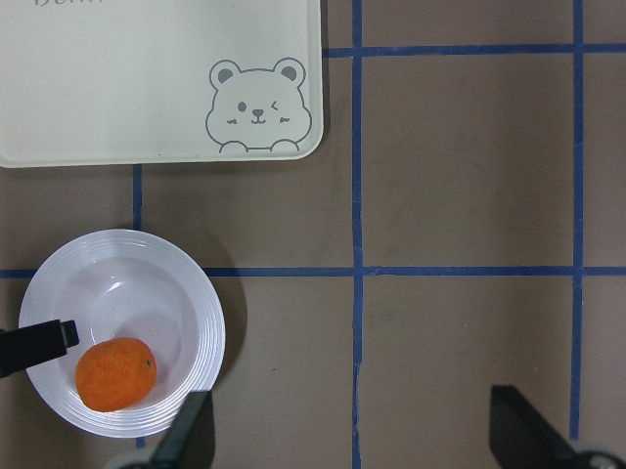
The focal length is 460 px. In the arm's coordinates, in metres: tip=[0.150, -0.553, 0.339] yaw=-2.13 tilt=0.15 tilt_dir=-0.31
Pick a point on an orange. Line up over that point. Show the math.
Orange: pixel (115, 371)
Going straight down, the gripper lands at: (339, 297)
Gap right in the picture ~ -0.220 m
Gap up in the picture ~ -0.061 m
Picture right, in the arm's axes = (cos(yaw), sin(yaw)) = (cos(-2.13), sin(-2.13)) = (-0.531, -0.848)
Picture up, in the arm's axes = (-sin(yaw), cos(yaw)) = (0.848, -0.531)
Move = gap right * picture right + gap up * picture up = -0.220 * (-0.531, -0.848) + (-0.061) * (0.848, -0.531) = (0.065, 0.219) m
New position = tip + move = (0.150, -0.553) + (0.065, 0.219) = (0.215, -0.334) m
Length of the move = sqrt(0.065**2 + 0.219**2) = 0.228 m
Lined up before moving (within 0.02 m)? 0.228 >= 0.02, so no
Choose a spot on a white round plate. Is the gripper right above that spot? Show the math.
White round plate: pixel (122, 282)
Going straight down, the gripper lands at: (339, 297)
Gap right in the picture ~ -0.238 m
Gap up in the picture ~ 0.022 m
Picture right, in the arm's axes = (cos(yaw), sin(yaw)) = (cos(-2.13), sin(-2.13)) = (-0.531, -0.848)
Picture up, in the arm's axes = (-sin(yaw), cos(yaw)) = (0.848, -0.531)
Move = gap right * picture right + gap up * picture up = -0.238 * (-0.531, -0.848) + 0.022 * (0.848, -0.531) = (0.145, 0.190) m
New position = tip + move = (0.150, -0.553) + (0.145, 0.190) = (0.295, -0.363) m
Length of the move = sqrt(0.145**2 + 0.190**2) = 0.239 m
Lined up (within 0.02 m)? 0.239 >= 0.02, so no
